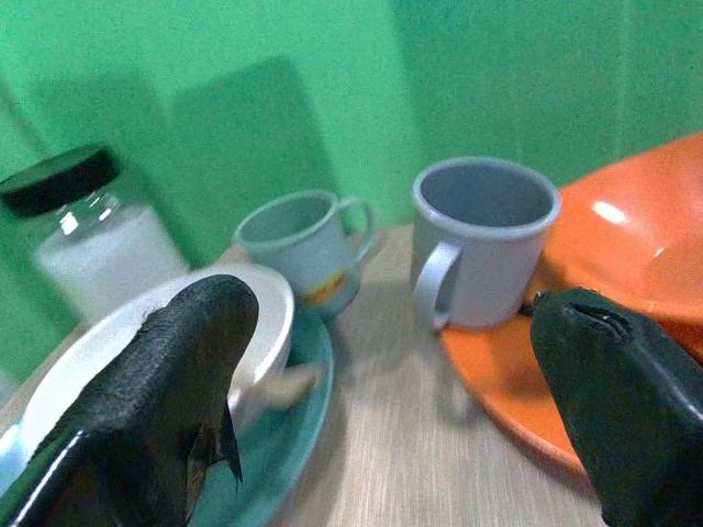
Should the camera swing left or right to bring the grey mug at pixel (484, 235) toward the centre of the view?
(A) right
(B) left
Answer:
A
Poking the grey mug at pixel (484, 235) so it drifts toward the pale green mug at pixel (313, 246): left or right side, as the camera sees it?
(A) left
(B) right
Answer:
B
